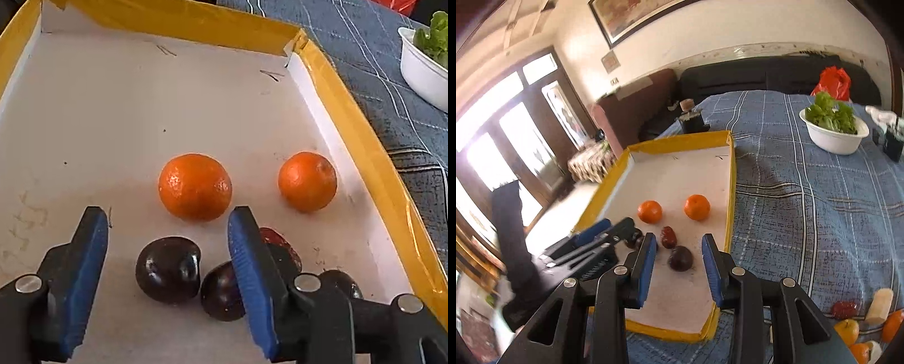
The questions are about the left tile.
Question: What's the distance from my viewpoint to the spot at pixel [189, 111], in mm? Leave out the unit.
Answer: 231

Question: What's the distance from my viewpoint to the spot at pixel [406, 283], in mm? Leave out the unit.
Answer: 170

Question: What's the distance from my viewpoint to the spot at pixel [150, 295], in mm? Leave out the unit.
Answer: 141

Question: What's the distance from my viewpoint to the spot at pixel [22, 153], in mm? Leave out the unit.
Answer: 169

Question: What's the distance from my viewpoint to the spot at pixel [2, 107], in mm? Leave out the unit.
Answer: 179

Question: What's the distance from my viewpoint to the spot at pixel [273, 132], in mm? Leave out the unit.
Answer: 245

